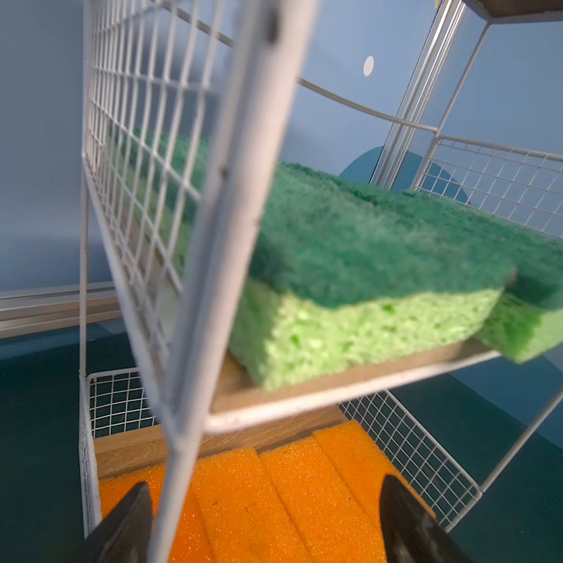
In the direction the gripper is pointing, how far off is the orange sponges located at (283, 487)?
approx. 11.6 cm

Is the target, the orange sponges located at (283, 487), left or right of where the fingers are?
right

